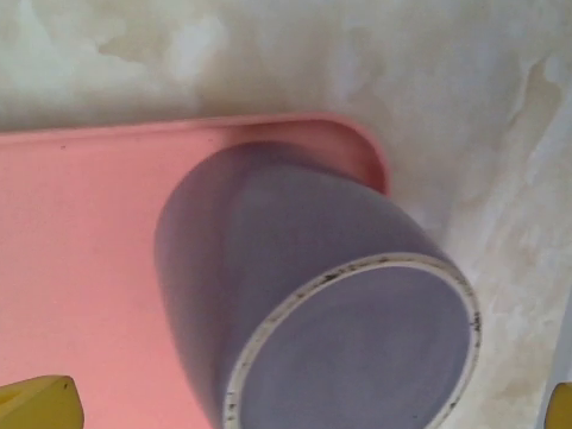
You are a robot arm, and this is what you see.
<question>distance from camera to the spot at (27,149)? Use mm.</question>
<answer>About 152 millimetres.</answer>
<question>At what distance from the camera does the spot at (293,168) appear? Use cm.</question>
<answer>About 14.8 centimetres.</answer>
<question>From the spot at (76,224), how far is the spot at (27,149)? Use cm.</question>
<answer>About 2.9 centimetres.</answer>
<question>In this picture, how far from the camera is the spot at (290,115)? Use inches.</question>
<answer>About 6.6 inches.</answer>
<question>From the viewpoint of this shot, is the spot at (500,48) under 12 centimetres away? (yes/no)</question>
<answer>No.</answer>
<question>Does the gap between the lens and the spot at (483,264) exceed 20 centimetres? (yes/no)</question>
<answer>Yes.</answer>
